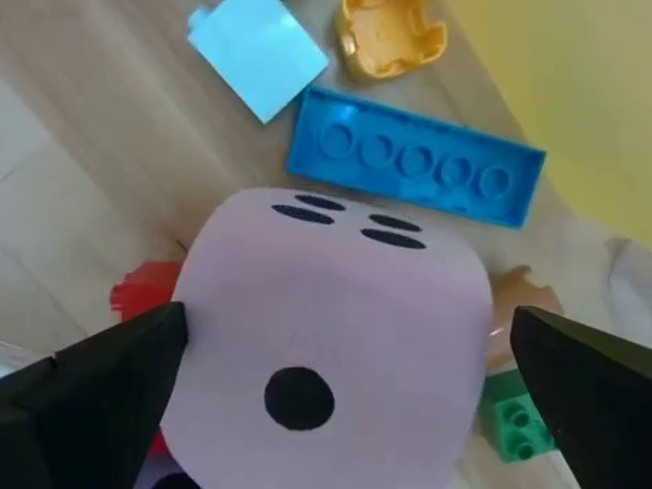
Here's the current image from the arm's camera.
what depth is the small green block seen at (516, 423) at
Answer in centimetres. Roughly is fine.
19
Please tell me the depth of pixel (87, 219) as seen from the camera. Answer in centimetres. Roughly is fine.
16
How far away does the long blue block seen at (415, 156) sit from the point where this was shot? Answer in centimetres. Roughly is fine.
17
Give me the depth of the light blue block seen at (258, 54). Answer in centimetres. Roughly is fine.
15
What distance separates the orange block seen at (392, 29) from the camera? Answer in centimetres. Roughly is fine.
15
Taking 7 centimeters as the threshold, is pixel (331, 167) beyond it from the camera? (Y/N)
Y
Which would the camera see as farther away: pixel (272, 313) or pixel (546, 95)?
pixel (546, 95)
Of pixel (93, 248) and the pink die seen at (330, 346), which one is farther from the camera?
pixel (93, 248)
